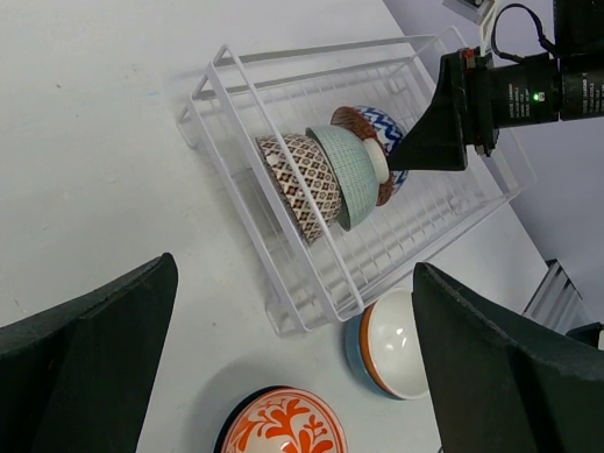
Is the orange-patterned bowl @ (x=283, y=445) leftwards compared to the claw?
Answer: yep
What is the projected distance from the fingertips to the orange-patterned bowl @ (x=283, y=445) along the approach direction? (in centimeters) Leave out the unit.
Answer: 1.8
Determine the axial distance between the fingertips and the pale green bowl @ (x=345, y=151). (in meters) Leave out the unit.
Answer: 0.236
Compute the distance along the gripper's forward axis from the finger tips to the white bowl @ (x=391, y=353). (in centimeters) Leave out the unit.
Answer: 13.4
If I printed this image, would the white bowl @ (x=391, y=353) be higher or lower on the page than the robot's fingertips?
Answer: lower
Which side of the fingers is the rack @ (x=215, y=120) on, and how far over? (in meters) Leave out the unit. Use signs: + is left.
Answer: 0.107
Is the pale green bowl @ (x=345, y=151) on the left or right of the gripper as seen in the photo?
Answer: right
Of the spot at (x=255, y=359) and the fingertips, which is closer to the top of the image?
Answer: the fingertips
